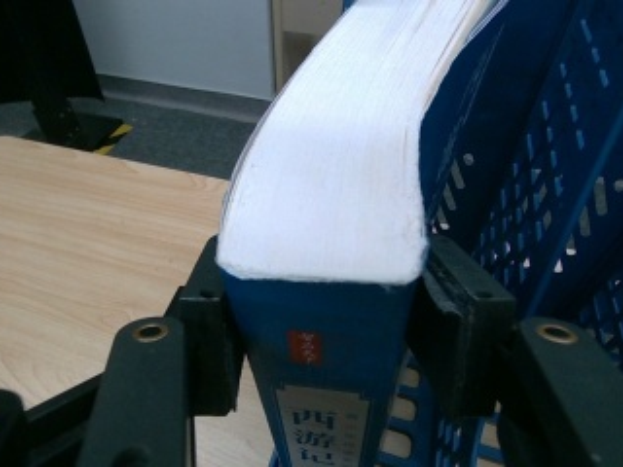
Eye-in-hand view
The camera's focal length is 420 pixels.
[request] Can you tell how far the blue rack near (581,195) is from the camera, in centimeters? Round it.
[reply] Close to 14 centimeters.
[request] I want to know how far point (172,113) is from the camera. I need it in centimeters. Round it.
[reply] 160 centimeters, roughly.
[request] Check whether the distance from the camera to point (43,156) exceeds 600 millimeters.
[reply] No.
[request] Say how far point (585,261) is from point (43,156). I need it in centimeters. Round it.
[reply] Roughly 53 centimeters.
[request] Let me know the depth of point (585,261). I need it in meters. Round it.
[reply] Roughly 0.29 meters.
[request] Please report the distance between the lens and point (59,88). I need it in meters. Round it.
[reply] The camera is 1.34 meters from point (59,88).
